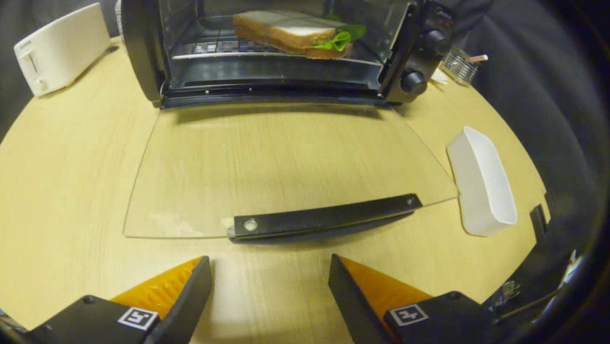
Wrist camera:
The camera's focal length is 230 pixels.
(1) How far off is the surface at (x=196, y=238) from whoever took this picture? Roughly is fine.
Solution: Approx. 15 cm
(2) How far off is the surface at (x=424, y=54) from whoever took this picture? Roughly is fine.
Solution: Approx. 21 cm
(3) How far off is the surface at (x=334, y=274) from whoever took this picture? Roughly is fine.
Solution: Approx. 14 cm
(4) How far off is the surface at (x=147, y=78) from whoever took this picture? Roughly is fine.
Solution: Approx. 17 cm
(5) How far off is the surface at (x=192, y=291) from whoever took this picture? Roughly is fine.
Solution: Approx. 10 cm
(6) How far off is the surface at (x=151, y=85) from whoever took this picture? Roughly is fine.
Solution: Approx. 18 cm
